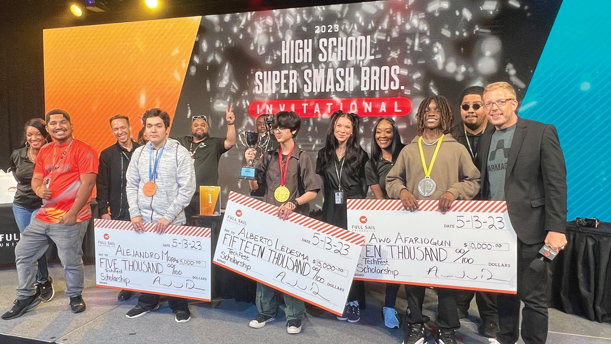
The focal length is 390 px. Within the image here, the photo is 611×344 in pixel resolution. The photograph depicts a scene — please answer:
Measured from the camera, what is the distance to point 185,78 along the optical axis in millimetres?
5445

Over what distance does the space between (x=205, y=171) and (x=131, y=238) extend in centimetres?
126

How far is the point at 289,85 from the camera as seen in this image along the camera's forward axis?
17.1 feet

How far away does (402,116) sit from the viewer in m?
4.95

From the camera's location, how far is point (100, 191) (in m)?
3.57

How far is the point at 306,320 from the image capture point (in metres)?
2.88

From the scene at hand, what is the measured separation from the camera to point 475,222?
92.4 inches

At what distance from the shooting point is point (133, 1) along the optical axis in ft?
17.4

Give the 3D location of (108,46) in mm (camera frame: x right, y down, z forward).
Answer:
(-2887, -1828, 5643)

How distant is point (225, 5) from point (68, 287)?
4.02 m

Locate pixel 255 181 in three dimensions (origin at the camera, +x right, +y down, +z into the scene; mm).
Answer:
(-382, 75, 2919)

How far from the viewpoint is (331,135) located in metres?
2.97

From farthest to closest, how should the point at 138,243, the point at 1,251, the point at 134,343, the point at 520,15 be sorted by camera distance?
the point at 520,15 → the point at 1,251 → the point at 138,243 → the point at 134,343

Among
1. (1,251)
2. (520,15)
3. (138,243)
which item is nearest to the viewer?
(138,243)

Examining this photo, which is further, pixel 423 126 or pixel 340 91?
pixel 340 91

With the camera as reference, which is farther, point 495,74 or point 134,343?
point 495,74

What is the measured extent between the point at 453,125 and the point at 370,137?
6.83ft

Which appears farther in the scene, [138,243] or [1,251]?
[1,251]

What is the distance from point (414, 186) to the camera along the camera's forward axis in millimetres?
2542

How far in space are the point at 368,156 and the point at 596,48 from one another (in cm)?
339

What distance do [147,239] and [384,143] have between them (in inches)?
78.6

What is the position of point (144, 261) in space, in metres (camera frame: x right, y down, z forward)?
(-1.19, 0.67, 2.77)

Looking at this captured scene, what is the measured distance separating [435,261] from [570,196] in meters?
3.21
